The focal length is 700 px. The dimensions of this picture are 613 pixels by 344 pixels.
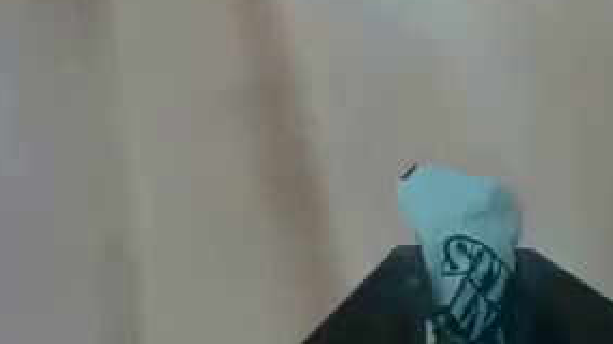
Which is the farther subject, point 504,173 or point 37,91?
point 37,91

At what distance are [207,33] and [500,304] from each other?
10.7 cm

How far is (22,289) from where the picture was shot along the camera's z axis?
0.157m

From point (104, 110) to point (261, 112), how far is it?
39mm

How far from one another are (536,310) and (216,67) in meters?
0.108

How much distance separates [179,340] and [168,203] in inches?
1.20

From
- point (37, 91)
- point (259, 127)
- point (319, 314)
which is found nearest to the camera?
point (319, 314)

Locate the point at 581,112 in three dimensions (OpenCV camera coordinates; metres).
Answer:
(0.057, -0.012, 0.139)

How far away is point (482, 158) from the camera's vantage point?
141mm

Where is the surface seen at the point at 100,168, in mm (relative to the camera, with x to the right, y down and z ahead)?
(-46, -1, 165)

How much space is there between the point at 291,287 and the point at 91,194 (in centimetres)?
5.3

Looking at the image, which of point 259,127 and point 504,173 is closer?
point 504,173

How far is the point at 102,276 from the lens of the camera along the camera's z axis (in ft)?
0.503

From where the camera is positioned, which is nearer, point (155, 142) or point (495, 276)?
point (495, 276)

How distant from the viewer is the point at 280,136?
0.156 metres

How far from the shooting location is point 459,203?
0.099 m

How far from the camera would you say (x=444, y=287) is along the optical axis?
0.096 m

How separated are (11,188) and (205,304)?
2.27 inches

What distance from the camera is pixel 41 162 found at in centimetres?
17.1

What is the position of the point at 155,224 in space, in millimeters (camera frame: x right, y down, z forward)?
(-31, 11, 155)

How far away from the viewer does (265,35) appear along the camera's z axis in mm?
169

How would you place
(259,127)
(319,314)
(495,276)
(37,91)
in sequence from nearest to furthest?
1. (495,276)
2. (319,314)
3. (259,127)
4. (37,91)

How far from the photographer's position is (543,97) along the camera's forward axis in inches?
5.63
